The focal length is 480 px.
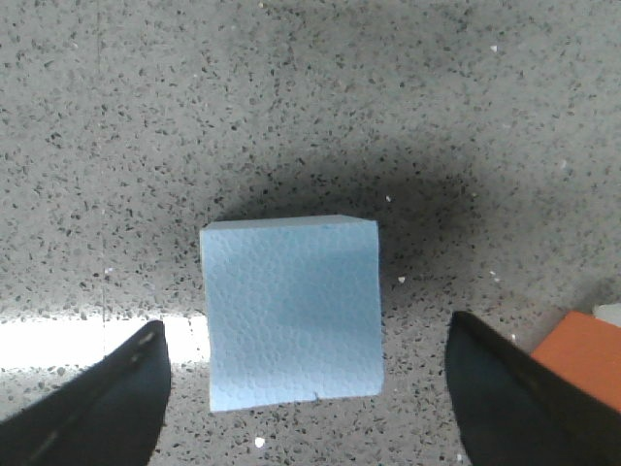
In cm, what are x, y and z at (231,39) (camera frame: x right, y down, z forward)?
(-3.4, -8.1, 21.2)

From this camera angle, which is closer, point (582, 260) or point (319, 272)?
point (319, 272)

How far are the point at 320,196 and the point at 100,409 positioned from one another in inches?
6.07

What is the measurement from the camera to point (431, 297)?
228 mm

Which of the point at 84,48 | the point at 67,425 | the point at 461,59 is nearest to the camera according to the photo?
the point at 67,425

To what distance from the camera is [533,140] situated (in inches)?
9.18

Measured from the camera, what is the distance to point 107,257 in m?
0.207

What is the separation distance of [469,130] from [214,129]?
119 mm

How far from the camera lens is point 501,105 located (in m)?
0.231

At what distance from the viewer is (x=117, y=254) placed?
0.682 ft

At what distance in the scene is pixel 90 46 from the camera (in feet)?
0.670

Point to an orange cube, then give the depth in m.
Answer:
[580, 359], 0.207 m

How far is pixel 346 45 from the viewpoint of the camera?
0.721ft

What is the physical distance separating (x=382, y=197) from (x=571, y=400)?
0.152 meters

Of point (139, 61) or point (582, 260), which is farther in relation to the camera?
point (582, 260)

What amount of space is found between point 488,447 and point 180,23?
196 millimetres

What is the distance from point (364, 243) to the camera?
0.529 ft

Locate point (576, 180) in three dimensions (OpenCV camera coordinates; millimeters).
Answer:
(132, -21, 237)
